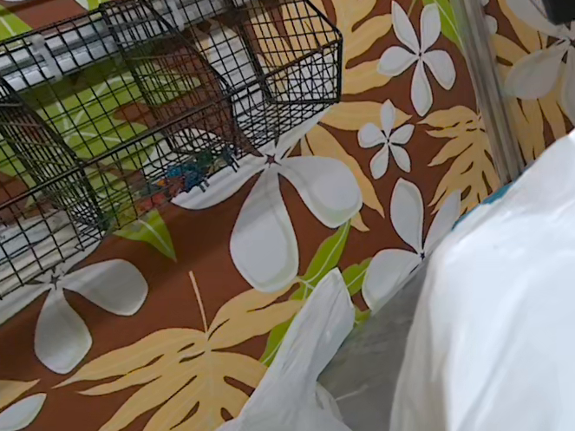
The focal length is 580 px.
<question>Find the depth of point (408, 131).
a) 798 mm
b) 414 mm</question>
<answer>a) 798 mm</answer>
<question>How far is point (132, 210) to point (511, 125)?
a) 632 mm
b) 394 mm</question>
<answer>a) 632 mm</answer>
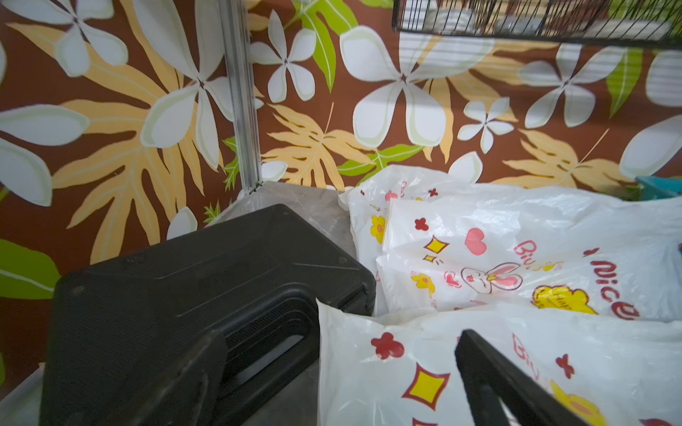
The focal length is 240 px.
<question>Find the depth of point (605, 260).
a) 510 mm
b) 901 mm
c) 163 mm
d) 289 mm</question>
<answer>d) 289 mm</answer>
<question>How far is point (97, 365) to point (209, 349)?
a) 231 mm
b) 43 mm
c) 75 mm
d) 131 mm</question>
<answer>d) 131 mm</answer>
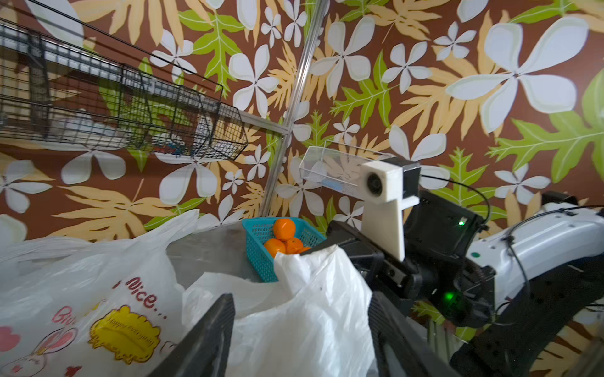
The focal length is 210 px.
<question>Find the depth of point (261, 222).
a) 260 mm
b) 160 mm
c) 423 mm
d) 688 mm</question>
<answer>d) 688 mm</answer>
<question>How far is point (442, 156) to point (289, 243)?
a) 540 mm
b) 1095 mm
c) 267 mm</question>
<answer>a) 540 mm</answer>
